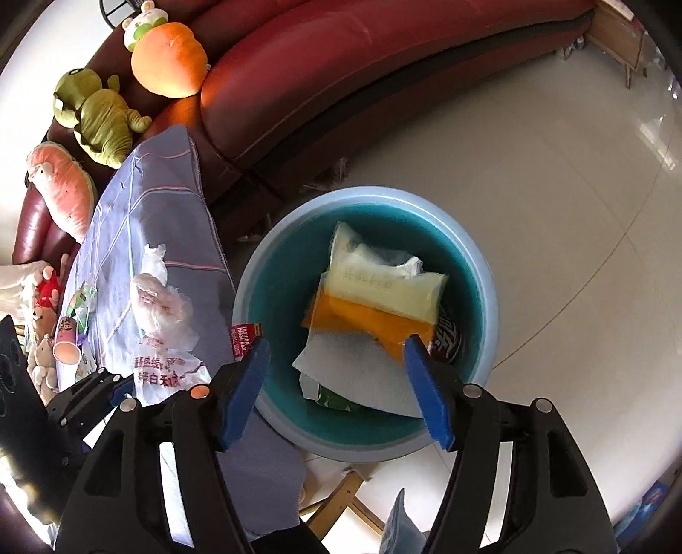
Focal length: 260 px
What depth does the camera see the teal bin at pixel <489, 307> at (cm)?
About 16.1 centimeters

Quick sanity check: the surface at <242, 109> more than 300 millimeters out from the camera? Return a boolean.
True

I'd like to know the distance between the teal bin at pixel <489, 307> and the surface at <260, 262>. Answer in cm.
About 20.7 centimeters

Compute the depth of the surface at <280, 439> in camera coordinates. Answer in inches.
About 7.4 inches

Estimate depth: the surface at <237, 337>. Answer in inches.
About 9.2 inches

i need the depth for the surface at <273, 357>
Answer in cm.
About 26.2 centimeters

